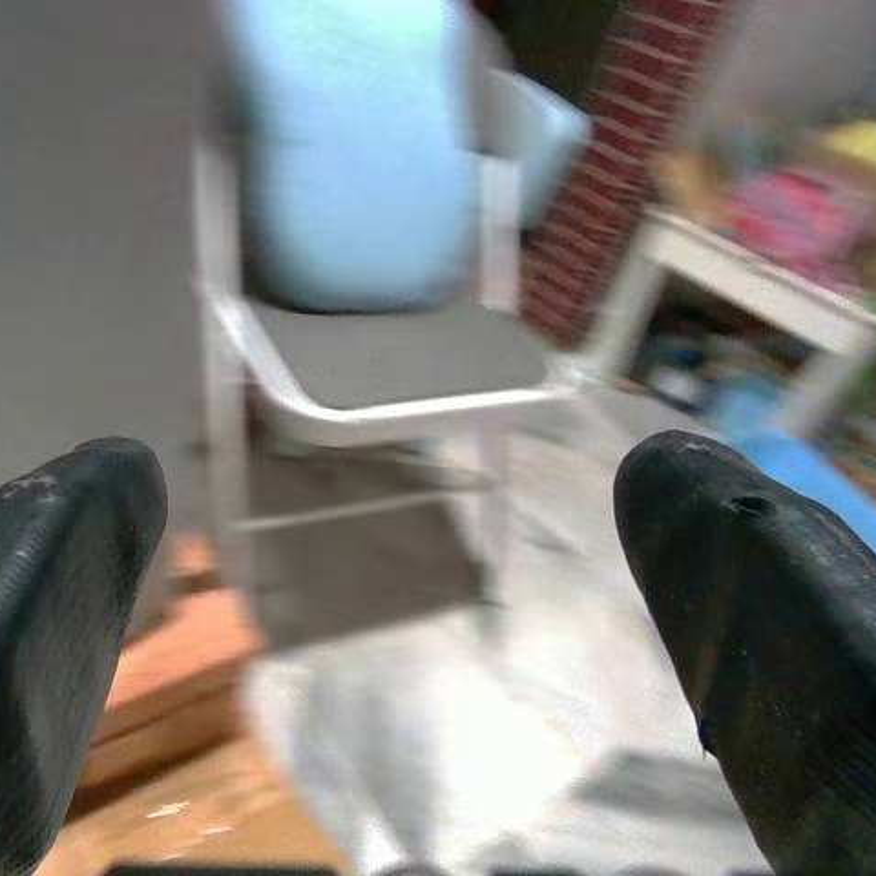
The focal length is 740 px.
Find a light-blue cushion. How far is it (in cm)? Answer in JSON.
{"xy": [351, 86], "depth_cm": 84.6}
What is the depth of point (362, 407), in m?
0.79
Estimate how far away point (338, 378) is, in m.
0.82
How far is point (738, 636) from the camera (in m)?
0.07
